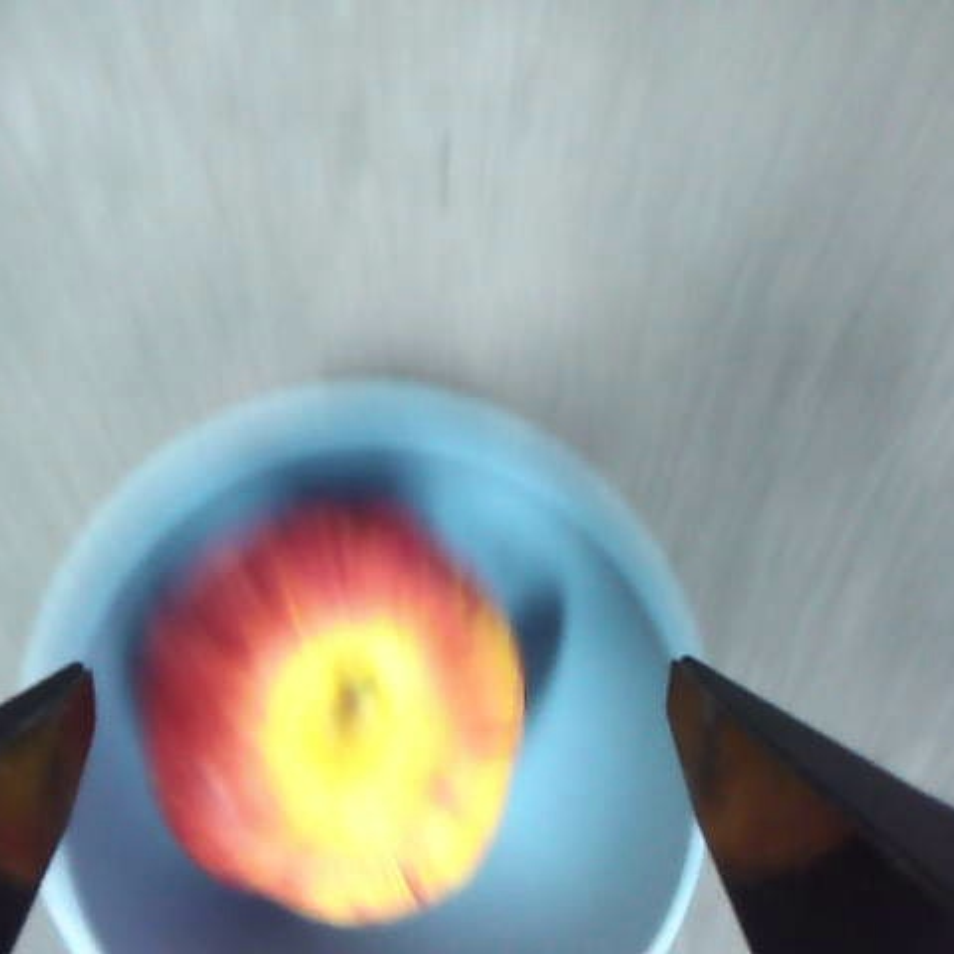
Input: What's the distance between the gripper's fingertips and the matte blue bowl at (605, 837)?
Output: 8.5cm.
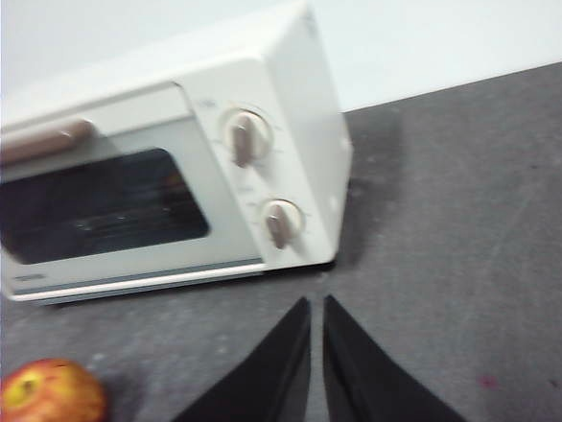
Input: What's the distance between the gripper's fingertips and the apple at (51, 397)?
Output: 25.5cm.
